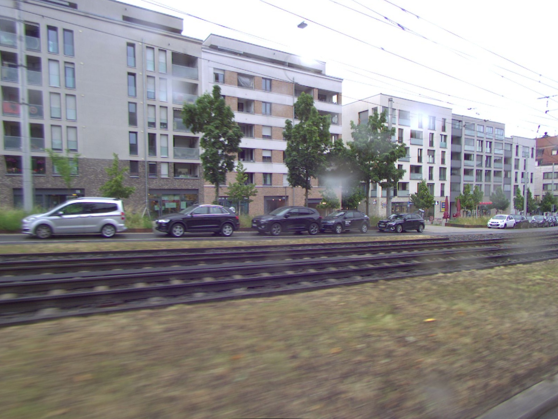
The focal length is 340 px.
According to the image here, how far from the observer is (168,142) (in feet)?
123

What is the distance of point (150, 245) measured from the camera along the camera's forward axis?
34.9 ft

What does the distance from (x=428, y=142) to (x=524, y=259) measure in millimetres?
58175

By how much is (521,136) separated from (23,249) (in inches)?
3794

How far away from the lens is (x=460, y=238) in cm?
1836

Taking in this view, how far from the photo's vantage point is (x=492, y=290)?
5.65m

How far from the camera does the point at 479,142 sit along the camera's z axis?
71521mm

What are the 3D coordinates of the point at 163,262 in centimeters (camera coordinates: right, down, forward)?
(-282, 124, 833)

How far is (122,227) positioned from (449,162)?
211ft

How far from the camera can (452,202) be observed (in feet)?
185

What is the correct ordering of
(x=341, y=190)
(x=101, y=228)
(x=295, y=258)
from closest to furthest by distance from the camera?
(x=295, y=258) < (x=101, y=228) < (x=341, y=190)

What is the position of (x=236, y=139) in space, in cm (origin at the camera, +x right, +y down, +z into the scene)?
(-267, -416, 2131)

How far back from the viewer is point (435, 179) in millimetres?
63485

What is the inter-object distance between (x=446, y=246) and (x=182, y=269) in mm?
11154

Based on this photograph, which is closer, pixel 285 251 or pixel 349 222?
pixel 285 251

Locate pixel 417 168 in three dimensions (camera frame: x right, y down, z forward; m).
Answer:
(24.51, -6.94, 61.40)

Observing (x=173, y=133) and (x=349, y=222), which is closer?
(x=349, y=222)

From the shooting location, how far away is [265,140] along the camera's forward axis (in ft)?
144

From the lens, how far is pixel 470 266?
802 cm

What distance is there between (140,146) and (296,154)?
19514 mm

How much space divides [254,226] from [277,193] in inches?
1039

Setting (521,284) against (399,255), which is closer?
(521,284)

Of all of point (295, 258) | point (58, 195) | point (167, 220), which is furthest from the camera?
point (58, 195)
